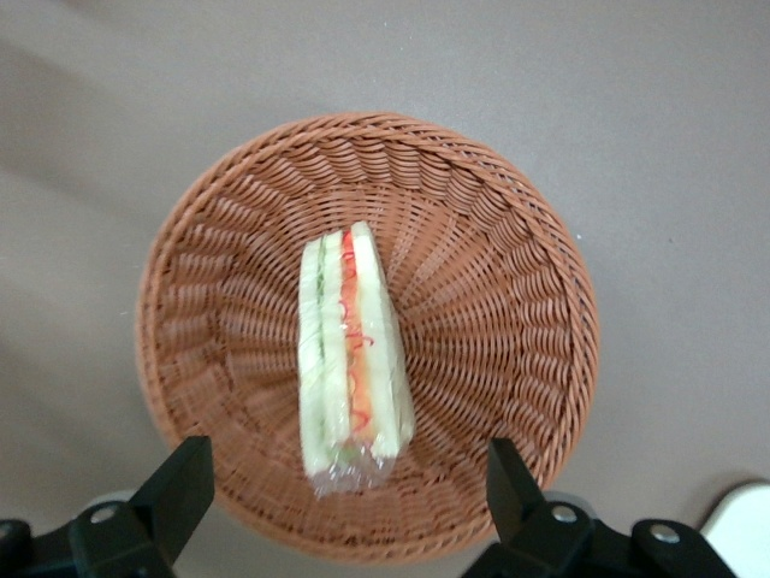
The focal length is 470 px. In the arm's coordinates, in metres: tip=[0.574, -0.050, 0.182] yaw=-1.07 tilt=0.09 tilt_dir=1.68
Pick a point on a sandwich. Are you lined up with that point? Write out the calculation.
Sandwich: at (349, 361)
Where the gripper would land: (375, 380)
Error right in the image ≈ -0.014 m
Error up in the image ≈ 0.008 m
Image right, in the arm's axes = (cos(yaw), sin(yaw)) = (cos(-1.07), sin(-1.07)) = (0.480, -0.877)
Image up, in the arm's axes = (-sin(yaw), cos(yaw)) = (0.877, 0.480)
Move = error right × image right + error up × image up = -0.014 × (0.480, -0.877) + 0.008 × (0.877, 0.480) = (0.000, 0.016) m
New position = tip + move = (0.574, -0.050) + (0.000, 0.016) = (0.574, -0.034) m
Distance to move = √(0.000² + 0.016²) = 0.016 m
Lined up (within 0.02 m)? 0.016 < 0.02, so yes
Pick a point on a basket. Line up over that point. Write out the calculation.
Basket: at (504, 241)
Where the gripper would land: (375, 380)
Error right in the image ≈ 0.077 m
Error up in the image ≈ 0.067 m
Image right, in the arm's axes = (cos(yaw), sin(yaw)) = (cos(-1.07), sin(-1.07)) = (0.480, -0.877)
Image up, in the arm's axes = (-sin(yaw), cos(yaw)) = (0.877, 0.480)
Move = error right × image right + error up × image up = 0.077 × (0.480, -0.877) + 0.067 × (0.877, 0.480) = (0.096, -0.035) m
New position = tip + move = (0.574, -0.050) + (0.096, -0.035) = (0.670, -0.085) m
Distance to move = √(0.096² + (-0.035)²) = 0.102 m
Lined up to begin with (within 0.02 m)? 0.102 ≥ 0.02, so no
